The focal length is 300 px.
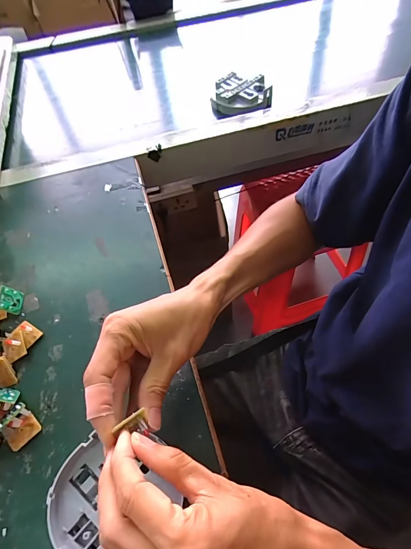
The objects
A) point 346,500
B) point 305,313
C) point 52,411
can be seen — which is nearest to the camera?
point 52,411

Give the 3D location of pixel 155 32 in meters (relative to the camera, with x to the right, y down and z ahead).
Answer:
(-0.105, -0.520, 0.815)

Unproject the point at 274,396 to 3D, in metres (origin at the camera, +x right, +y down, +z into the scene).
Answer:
(0.115, 0.208, 0.465)

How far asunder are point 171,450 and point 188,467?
15 millimetres

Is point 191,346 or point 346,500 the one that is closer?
point 191,346

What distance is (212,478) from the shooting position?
169mm

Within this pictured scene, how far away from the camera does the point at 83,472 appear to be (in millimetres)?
239

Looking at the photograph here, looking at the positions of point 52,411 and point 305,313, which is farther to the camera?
point 305,313

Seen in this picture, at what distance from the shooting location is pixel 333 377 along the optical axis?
1.147 ft

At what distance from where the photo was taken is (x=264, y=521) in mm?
146

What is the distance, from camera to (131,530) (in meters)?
0.14

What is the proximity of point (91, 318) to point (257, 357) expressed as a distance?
0.28 meters

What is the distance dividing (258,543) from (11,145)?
67.2 centimetres

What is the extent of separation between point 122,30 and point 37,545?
0.94 metres

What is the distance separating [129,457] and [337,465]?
0.36m

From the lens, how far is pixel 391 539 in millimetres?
328

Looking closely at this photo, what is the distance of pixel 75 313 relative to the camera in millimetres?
357

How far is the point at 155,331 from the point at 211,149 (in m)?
0.40

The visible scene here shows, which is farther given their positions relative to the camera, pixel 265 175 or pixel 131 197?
pixel 265 175

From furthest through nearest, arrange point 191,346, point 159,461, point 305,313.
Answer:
point 305,313 > point 191,346 > point 159,461

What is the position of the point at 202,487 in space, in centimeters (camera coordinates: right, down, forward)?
(-0.2, 13.1, 16.3)

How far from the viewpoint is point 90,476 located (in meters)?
0.24

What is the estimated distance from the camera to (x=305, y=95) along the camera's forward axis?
214.0cm
